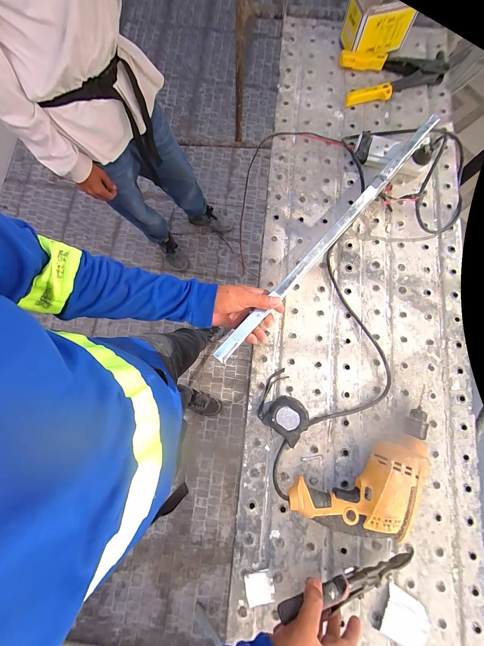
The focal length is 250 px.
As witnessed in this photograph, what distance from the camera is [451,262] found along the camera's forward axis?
20.38 inches

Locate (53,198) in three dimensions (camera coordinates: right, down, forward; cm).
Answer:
(-120.4, -79.1, 160.2)

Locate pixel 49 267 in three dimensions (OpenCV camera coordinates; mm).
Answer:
(-235, -68, 306)

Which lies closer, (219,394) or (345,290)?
(345,290)

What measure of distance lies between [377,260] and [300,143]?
12.89 inches

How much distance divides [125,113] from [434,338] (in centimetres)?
91.8

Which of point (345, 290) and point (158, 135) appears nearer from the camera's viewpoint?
point (345, 290)

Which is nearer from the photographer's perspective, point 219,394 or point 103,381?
point 103,381

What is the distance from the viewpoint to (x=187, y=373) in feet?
4.461

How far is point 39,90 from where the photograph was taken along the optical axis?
521 mm

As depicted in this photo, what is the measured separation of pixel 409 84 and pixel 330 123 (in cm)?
23.5

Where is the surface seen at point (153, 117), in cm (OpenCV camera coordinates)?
(-26.8, -62.4, 76.4)

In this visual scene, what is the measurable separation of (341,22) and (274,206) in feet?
2.064

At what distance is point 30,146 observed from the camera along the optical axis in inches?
23.36

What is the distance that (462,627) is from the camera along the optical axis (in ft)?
1.306

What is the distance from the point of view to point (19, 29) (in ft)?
1.470

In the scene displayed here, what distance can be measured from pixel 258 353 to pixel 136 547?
131.7 centimetres

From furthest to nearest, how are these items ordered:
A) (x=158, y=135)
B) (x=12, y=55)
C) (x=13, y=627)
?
1. (x=158, y=135)
2. (x=12, y=55)
3. (x=13, y=627)

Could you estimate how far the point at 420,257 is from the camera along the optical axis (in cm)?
52.1

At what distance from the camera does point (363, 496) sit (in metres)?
0.383

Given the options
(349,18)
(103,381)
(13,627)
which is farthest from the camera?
(349,18)

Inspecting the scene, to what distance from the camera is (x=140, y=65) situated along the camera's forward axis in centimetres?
66.6

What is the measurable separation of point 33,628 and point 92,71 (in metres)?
0.844
